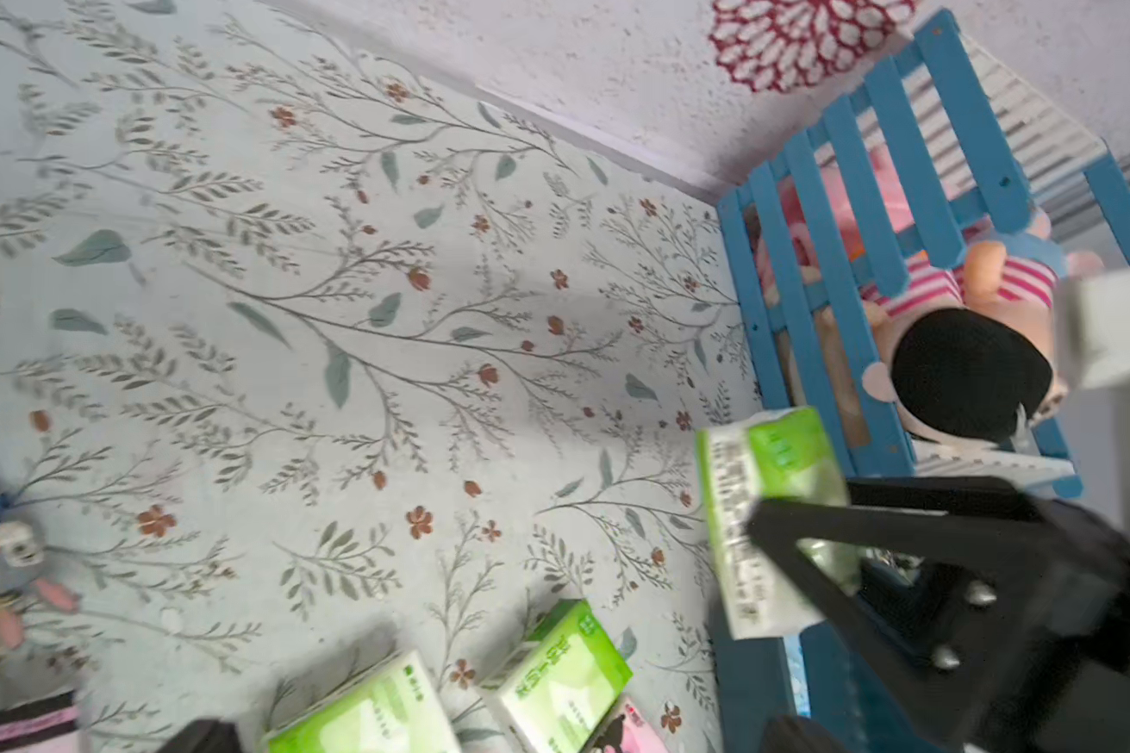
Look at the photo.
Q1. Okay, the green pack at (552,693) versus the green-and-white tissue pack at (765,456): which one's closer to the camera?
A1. the green-and-white tissue pack

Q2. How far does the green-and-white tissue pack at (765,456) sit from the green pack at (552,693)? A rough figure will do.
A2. Somewhere around 0.17 metres.

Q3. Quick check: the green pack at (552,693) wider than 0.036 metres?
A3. Yep.

